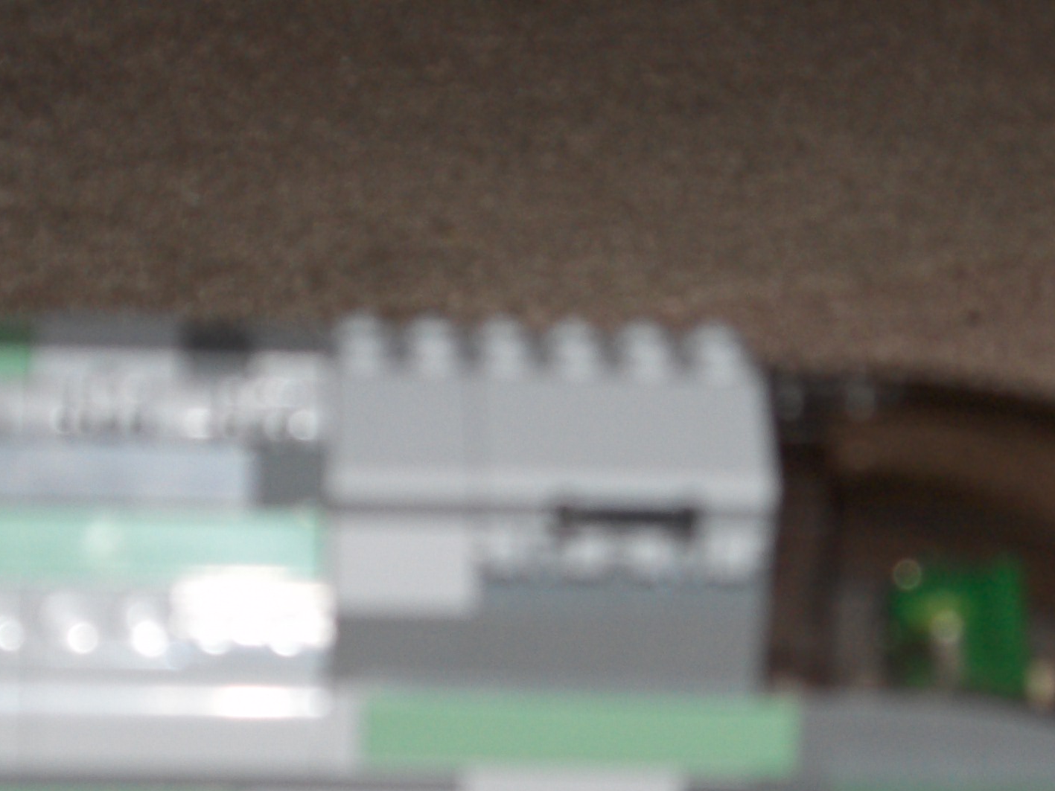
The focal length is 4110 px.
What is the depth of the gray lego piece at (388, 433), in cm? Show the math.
Edge pixels: (330, 441), (467, 441)
Actual size ~ 1.5 cm
Apparent size = 467 - 330 = 137 px
Depth = focal length * actual size / apparent size = 4110 * 1.5 / 137 = 45.0 cm
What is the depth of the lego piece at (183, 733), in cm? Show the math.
Edge pixels: (18, 727), (346, 731)
Actual size ~ 3.6 cm
Apparent size = sqrt((346 - 18)**2 + (731 - 727)**2) = 328 px
Depth = focal length * actual size / apparent size = 4110 * 3.6 / 328 = 45.1 cm
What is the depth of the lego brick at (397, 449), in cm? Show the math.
Edge pixels: (330, 443), (467, 443)
Actual size ~ 1.5 cm
Apparent size = 467 - 330 = 137 px
Depth = focal length * actual size / apparent size = 4110 * 1.5 / 137 = 45.0 cm
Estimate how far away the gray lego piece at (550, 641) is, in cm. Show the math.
Edge pixels: (338, 630), (763, 638)
Actual size ~ 4.7 cm
Apparent size = sqrt((763 - 338)**2 + (638 - 630)**2) = 425 px
Depth = focal length * actual size / apparent size = 4110 * 4.7 / 425 = 45.5 cm
